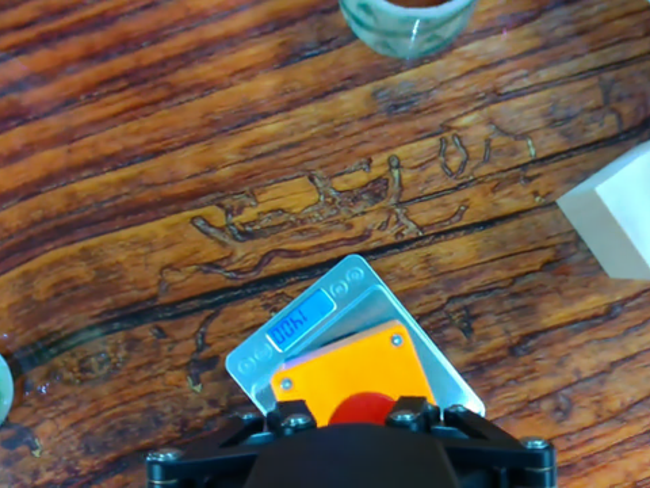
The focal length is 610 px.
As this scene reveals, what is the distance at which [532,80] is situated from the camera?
0.380 meters

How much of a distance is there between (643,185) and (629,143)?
7.3 cm

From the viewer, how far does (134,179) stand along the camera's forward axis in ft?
1.273

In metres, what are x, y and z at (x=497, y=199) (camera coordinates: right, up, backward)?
(0.108, 0.028, -0.379)

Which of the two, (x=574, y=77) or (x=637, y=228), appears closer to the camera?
(x=637, y=228)

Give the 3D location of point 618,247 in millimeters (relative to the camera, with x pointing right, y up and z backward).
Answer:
(163, -2, -334)

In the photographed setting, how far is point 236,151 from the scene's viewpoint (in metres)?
0.386

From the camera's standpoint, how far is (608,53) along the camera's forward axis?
0.379m

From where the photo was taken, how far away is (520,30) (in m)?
0.382

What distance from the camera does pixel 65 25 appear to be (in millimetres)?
393

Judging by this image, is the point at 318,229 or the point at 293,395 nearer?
the point at 293,395

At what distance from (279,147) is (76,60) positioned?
13.8 centimetres

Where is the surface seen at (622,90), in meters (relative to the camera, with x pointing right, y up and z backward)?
(0.186, 0.096, -0.378)

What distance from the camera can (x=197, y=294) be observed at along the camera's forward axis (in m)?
0.384

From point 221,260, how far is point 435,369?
147 millimetres

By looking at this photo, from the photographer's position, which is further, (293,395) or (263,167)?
(263,167)

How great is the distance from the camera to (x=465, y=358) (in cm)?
37.6

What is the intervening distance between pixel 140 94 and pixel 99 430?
209 millimetres

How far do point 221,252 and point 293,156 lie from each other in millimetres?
75

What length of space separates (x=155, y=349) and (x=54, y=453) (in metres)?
0.088

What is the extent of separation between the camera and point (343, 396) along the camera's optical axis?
29.7cm
